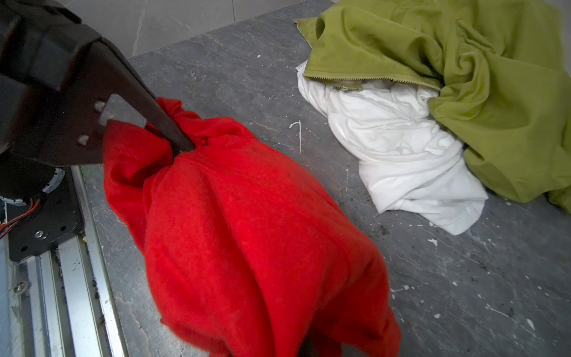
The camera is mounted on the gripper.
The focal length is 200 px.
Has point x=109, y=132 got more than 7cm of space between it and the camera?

yes

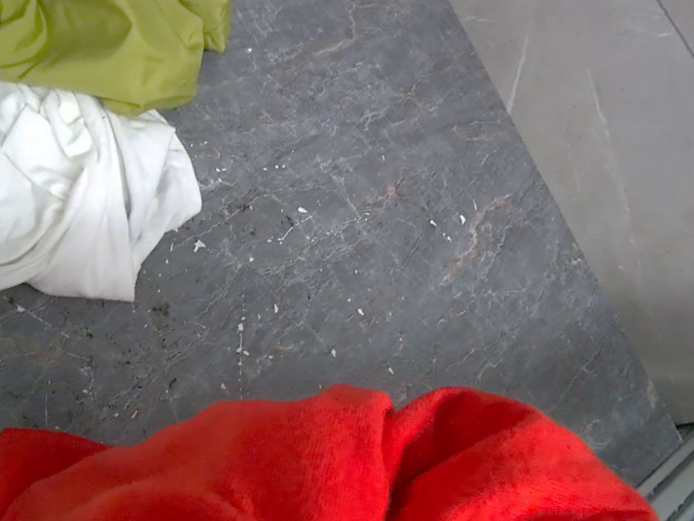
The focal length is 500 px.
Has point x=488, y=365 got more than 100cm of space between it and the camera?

no

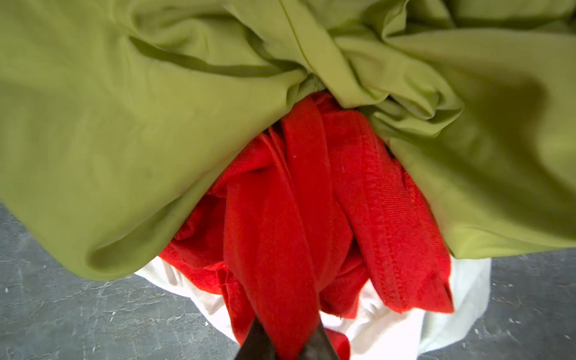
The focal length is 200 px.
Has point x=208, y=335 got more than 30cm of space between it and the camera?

no

